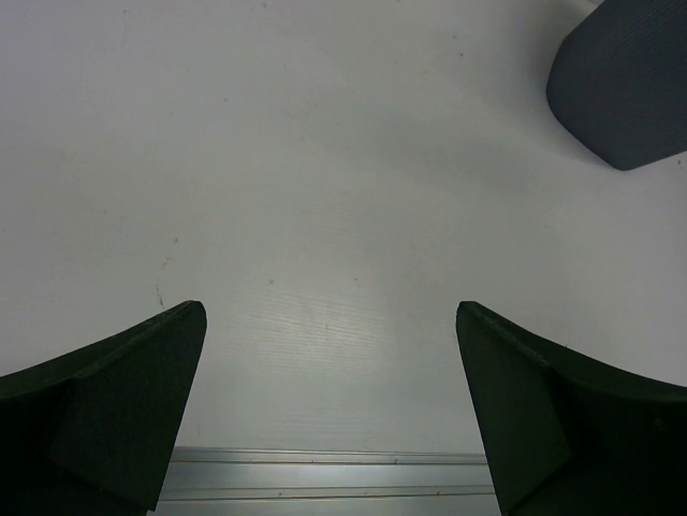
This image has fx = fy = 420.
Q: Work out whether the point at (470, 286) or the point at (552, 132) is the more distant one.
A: The point at (552, 132)
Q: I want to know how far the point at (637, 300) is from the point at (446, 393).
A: 32.9 cm
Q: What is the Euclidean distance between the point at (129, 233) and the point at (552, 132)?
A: 53.9 cm
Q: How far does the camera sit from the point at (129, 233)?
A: 35.4 cm
